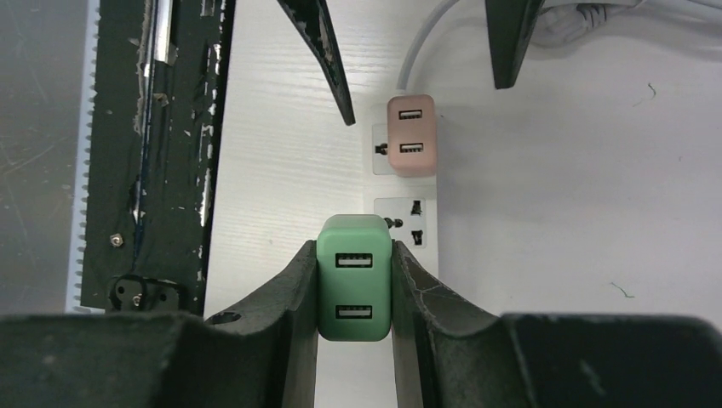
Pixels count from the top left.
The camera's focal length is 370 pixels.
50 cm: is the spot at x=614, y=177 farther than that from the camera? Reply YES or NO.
NO
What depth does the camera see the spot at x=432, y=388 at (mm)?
about 62 mm
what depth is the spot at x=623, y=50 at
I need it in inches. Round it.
about 10 in
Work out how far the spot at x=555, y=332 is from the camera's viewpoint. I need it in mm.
about 34 mm
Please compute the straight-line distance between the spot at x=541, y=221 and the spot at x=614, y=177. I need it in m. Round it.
about 0.06 m
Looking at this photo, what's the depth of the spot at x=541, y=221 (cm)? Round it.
about 26 cm
